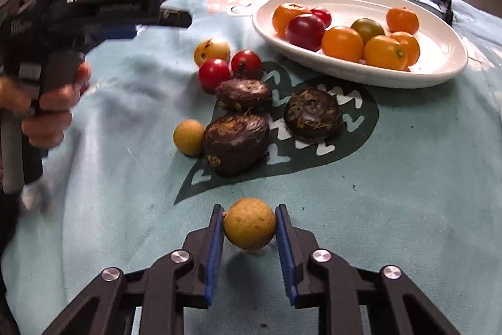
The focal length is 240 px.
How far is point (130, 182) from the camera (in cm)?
16.8
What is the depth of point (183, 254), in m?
0.076
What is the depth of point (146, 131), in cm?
20.0
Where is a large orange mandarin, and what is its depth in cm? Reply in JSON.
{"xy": [285, 12], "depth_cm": 21.5}
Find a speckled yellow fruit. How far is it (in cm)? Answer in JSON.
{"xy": [249, 223], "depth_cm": 10.5}
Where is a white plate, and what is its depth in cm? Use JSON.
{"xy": [442, 60], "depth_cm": 18.4}
